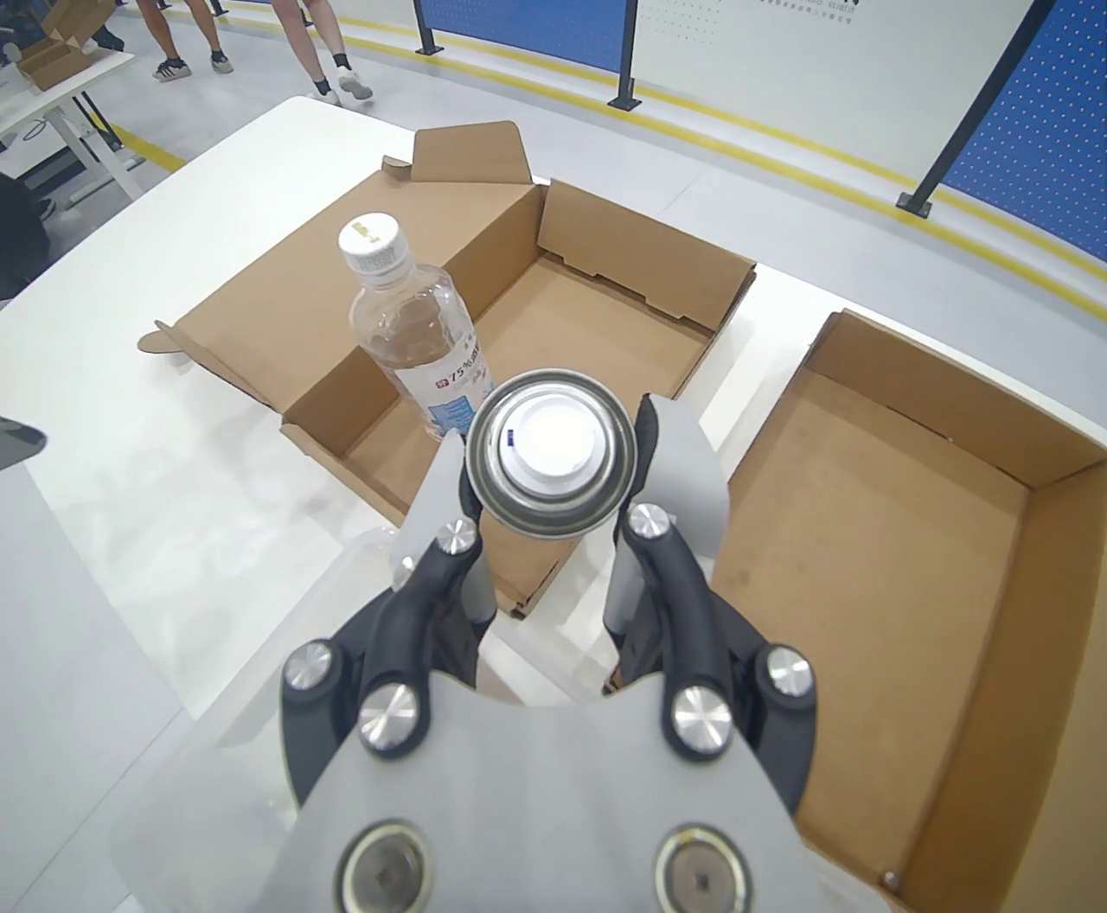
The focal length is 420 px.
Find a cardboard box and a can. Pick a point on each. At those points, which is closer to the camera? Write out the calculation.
Cardboard box: at (917, 531), depth: about 29.4 cm
Can: at (551, 451), depth: about 8.6 cm
Comparison: 8.6 < 29.4
Closer: can
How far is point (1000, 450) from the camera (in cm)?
29.8
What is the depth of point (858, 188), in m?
1.71
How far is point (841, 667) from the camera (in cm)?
26.0
